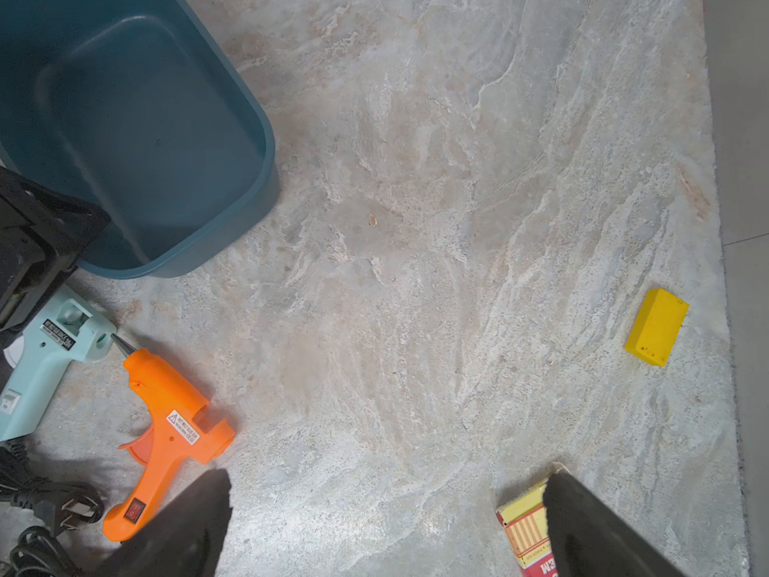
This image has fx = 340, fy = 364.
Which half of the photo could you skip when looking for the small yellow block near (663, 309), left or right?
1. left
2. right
1. left

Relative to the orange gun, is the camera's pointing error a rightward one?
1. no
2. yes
2. yes

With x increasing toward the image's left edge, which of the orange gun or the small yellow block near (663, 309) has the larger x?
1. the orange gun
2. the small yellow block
1. the orange gun

